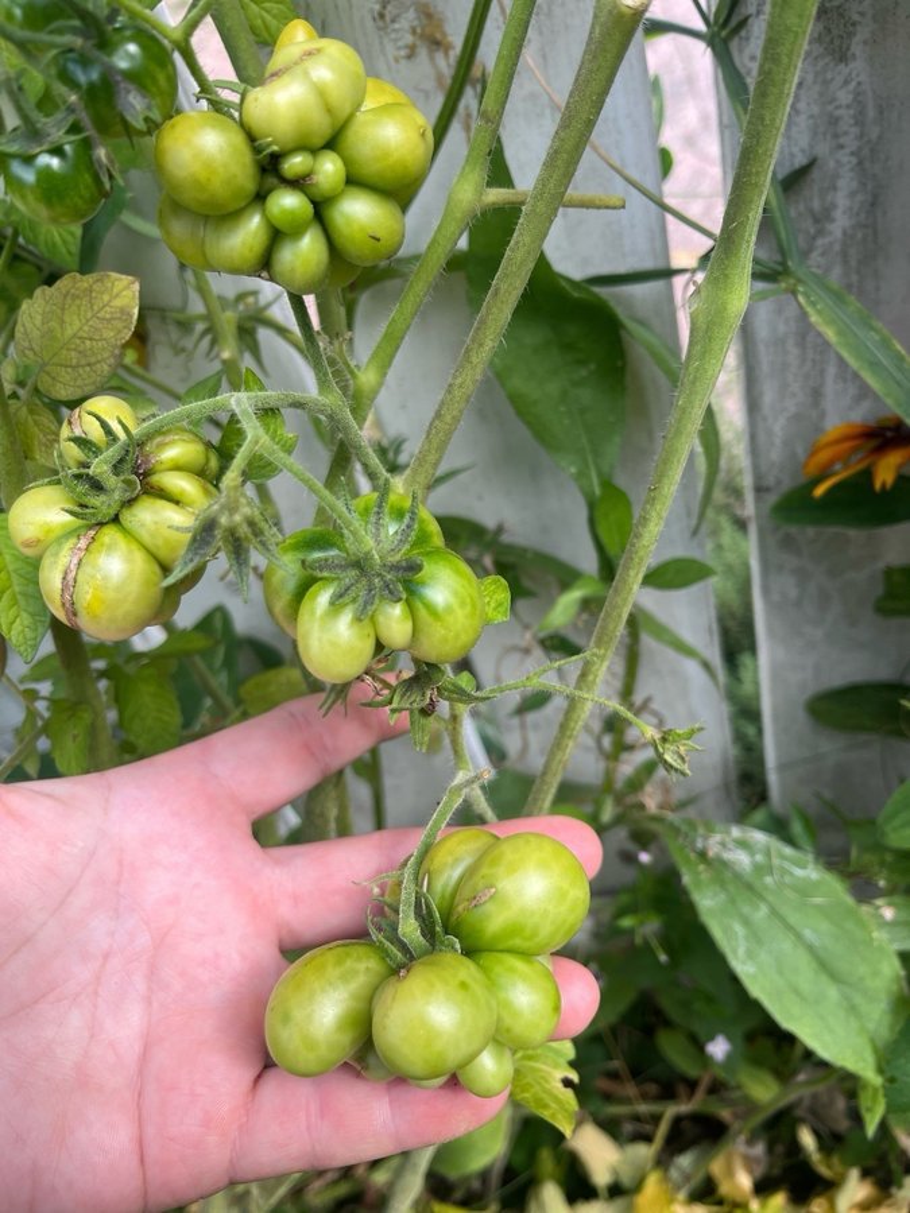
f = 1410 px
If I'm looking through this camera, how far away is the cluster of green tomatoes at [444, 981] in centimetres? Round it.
30
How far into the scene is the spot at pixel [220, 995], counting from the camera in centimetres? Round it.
40
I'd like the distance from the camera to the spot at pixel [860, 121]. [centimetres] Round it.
41
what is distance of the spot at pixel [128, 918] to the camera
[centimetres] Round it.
40
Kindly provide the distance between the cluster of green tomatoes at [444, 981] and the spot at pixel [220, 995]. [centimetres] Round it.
12
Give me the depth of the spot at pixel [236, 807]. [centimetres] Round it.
42
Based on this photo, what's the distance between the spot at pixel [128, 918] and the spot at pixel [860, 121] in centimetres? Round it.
31
